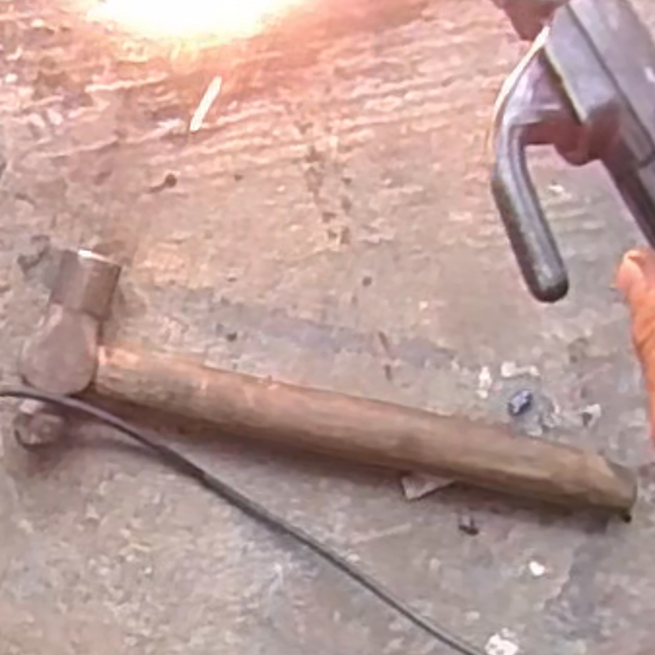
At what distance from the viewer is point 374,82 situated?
0.53m

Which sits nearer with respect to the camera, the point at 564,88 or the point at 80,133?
the point at 564,88

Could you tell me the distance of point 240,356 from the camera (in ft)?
1.70

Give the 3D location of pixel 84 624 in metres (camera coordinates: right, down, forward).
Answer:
(-0.110, 0.134, 0.503)

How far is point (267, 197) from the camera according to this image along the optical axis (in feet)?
1.71

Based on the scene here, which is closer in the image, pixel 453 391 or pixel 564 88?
pixel 564 88

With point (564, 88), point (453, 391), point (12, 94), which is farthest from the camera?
point (453, 391)

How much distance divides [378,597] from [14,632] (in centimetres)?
16.8

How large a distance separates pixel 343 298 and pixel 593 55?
9.23 inches

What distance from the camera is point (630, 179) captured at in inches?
12.57

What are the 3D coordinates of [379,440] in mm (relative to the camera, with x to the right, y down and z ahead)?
(23, 51, 510)

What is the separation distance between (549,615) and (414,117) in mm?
248

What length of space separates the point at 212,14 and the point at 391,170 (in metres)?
0.11

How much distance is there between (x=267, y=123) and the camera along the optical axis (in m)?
0.52

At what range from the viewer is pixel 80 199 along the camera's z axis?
50.1 cm

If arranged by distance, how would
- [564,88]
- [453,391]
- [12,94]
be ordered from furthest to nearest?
[453,391] → [12,94] → [564,88]

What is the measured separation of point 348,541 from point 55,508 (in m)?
0.14

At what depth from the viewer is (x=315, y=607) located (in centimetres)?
53.0

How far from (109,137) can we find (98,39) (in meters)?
0.05

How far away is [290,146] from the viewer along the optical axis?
20.60 inches

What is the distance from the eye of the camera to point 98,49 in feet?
1.66

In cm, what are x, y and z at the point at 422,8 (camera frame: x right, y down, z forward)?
(4.7, -15.6, 53.5)

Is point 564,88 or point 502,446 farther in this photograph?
point 502,446
